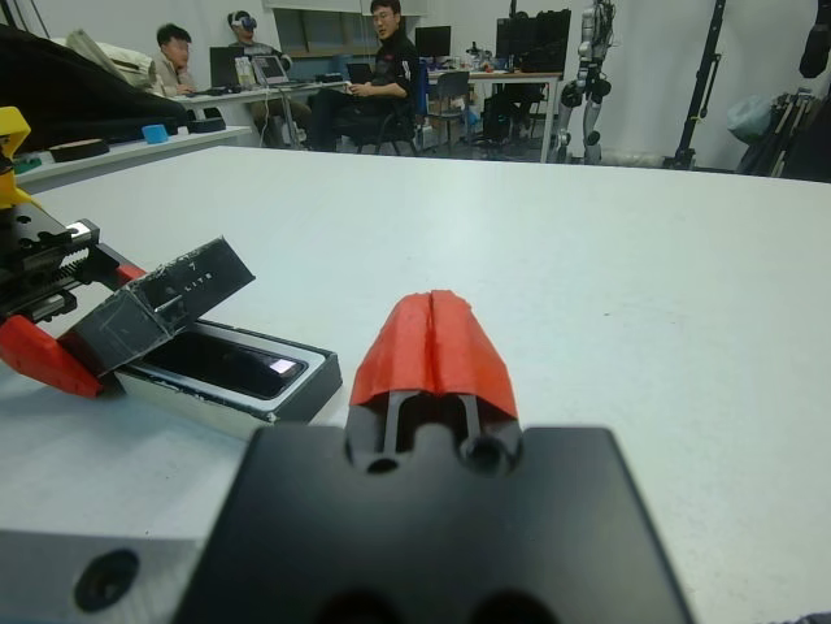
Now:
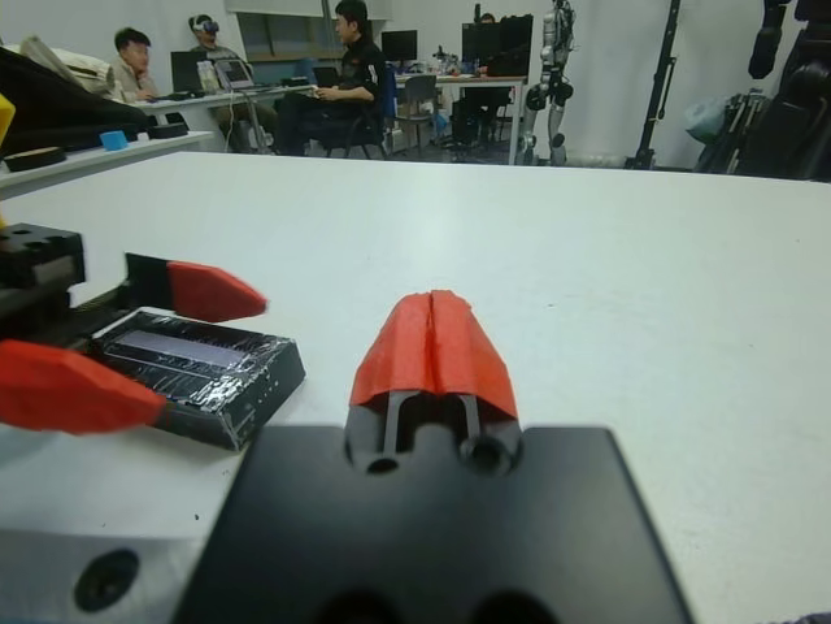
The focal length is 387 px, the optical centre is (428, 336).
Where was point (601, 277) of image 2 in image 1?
[654, 282]
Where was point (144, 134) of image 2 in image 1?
[184, 128]
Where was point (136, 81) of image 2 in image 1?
[176, 76]
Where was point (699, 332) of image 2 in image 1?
[765, 345]
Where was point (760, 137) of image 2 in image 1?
[809, 138]
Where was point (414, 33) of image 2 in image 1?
[448, 28]
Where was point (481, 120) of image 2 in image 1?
[513, 117]
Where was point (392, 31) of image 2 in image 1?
[426, 27]
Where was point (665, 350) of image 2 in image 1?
[729, 364]
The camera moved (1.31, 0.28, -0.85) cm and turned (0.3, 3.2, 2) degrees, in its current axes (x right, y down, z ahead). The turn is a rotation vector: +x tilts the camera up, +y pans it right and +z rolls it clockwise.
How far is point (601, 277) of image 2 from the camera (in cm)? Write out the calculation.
Match in image 1: (654, 282)
Lens distortion: small
Without the rotation = (654, 282) rotated by (-0.3, -3.2, -2) degrees = (624, 278)
Shift in x = 624 - 601 = 23 px
Pixels from centre = 624 - 428 = 196 px
Depth = (focal length * move right - pixels from centre * move ahead) / shift = (387 * 1.31 - 196 * (-0.85)) / 23 = (506.97 - (-166.6)) / 23 = 673.57 / 23 = 29.3 cm
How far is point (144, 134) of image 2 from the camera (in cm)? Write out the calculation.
Match in image 1: (184, 128)
Lens distortion: small
Without the rotation = (184, 128) rotated by (-0.3, -3.2, -2) degrees = (146, 132)
Shift in x = 146 - 144 = 2 px, too small to triangulate
Depth by eye ~ 98.4 cm
